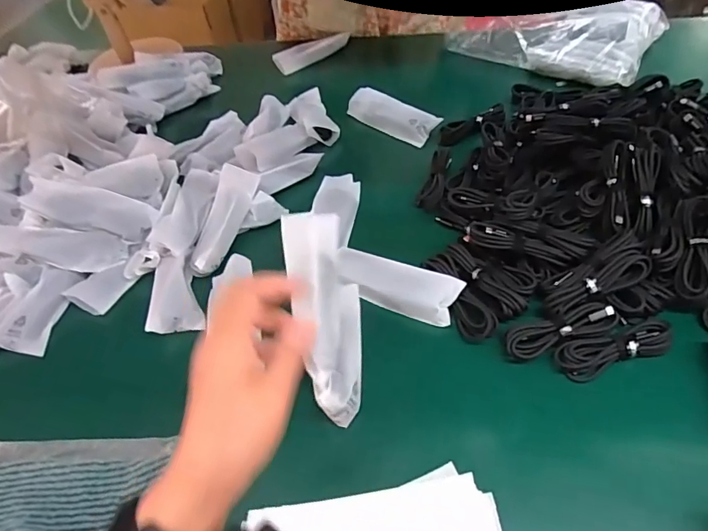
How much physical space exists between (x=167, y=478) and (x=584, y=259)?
1.408 feet

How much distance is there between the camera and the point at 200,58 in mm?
900

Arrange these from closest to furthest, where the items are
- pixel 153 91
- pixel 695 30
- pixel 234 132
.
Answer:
1. pixel 234 132
2. pixel 153 91
3. pixel 695 30

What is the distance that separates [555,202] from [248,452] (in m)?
0.465

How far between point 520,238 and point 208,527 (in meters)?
0.398

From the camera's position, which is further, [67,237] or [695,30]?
[695,30]

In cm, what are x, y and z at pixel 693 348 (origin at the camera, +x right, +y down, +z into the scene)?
(33.0, 8.1, 44.6)

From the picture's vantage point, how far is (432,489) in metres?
0.382

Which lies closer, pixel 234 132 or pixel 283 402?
pixel 283 402

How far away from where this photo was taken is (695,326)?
454 millimetres

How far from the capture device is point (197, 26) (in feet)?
6.850

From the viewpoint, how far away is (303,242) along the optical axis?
413mm

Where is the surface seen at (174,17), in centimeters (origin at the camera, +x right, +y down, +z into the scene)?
(-71.9, -99.9, 192.6)

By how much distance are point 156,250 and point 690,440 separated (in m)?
0.579

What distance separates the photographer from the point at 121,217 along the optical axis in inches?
23.77

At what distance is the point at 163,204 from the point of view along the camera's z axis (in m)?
0.615

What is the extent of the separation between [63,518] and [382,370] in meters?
0.314

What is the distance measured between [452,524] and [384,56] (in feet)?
3.018

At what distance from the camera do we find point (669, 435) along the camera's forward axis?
40.8 cm

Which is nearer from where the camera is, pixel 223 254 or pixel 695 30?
pixel 223 254

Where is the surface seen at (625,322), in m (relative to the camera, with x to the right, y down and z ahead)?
(0.273, 0.057, 0.463)

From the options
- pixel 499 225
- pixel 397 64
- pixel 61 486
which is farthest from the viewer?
pixel 397 64

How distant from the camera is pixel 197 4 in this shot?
203.1 centimetres
